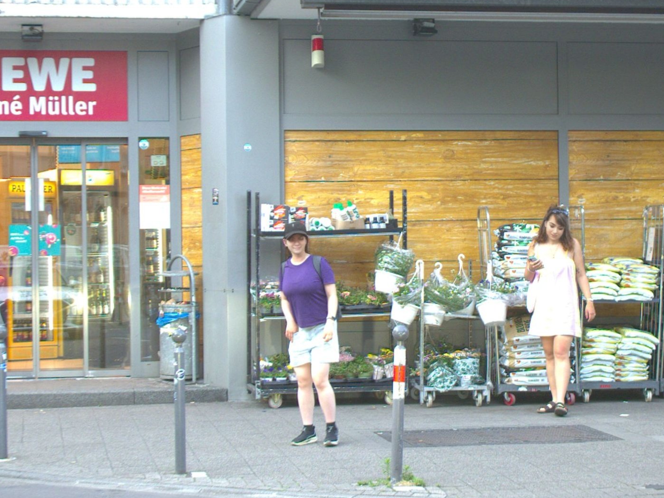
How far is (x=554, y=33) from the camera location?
1520cm

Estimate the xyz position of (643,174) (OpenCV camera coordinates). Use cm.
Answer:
(293, -69, 1538)

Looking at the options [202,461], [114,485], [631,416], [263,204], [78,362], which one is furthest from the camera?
[78,362]

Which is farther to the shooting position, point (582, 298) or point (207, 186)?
point (207, 186)

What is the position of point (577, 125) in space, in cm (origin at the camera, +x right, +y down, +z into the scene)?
(228, -114, 1522)

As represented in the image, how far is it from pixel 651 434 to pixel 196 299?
16.5ft

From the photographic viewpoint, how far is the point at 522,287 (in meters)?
14.0

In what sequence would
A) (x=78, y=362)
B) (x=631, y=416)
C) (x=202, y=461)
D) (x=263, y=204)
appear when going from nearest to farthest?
(x=202, y=461), (x=631, y=416), (x=263, y=204), (x=78, y=362)

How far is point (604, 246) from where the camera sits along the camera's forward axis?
50.3ft

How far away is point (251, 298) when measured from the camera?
14.7 metres

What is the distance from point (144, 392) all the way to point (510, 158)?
3.99m

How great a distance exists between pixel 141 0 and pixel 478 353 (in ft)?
14.4

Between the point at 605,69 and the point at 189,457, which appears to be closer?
the point at 189,457

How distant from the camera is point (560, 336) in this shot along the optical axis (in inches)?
534

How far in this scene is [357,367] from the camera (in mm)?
14407

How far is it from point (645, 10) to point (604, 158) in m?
2.02

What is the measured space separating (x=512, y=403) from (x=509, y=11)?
3485 millimetres

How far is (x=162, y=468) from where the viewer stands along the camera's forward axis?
36.4ft

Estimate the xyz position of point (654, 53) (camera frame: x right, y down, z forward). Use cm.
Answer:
(303, -182, 1537)

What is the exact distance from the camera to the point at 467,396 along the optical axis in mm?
14941

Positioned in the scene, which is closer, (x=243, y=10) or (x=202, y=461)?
(x=202, y=461)

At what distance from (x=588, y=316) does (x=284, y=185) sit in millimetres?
3037

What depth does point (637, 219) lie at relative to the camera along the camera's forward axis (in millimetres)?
15375
